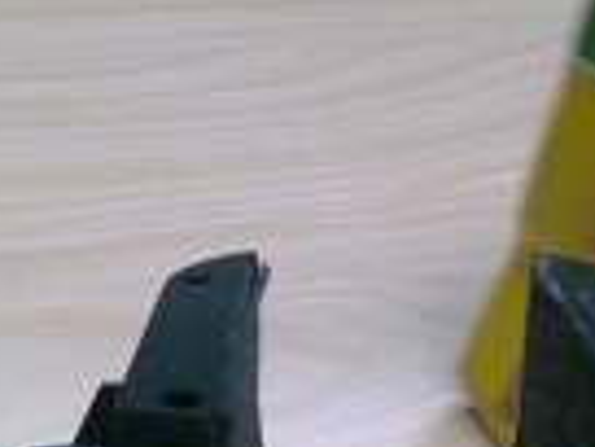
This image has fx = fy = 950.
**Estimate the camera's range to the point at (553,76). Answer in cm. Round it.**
Roughly 37 cm from the viewpoint.

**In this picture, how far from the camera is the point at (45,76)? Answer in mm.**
It's roughly 317 mm from the lens.

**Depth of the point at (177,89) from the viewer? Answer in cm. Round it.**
The depth is 32 cm.

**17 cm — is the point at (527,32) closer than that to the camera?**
No.

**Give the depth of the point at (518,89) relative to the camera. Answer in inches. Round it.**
Around 14 in.

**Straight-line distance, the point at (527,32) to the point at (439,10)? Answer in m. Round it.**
0.04 m or so.

